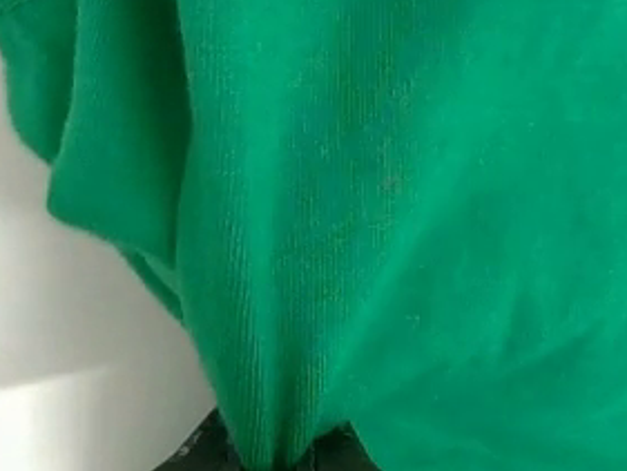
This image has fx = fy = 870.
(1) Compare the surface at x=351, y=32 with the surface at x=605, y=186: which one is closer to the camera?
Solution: The surface at x=351, y=32.
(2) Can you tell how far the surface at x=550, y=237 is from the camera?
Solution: About 16.0 cm.
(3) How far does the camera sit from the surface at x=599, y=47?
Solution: About 15.9 cm.
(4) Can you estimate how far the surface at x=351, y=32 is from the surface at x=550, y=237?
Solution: About 5.3 cm.
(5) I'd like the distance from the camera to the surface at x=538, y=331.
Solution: About 16.2 cm.
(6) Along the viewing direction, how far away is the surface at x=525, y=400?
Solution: About 16.8 cm.
